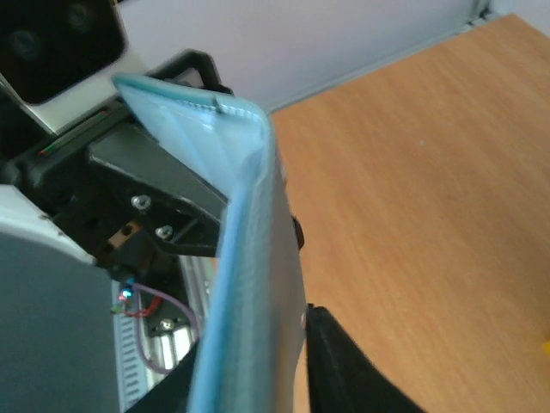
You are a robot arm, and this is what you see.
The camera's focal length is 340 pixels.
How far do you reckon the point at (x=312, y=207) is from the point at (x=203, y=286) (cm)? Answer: 21.0
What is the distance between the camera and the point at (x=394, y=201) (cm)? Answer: 51.4
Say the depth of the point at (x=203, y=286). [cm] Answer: 52.1
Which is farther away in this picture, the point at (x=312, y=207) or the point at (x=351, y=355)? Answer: point at (x=312, y=207)
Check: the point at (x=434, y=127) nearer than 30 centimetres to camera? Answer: No.
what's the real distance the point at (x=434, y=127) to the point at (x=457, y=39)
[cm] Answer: 23.1
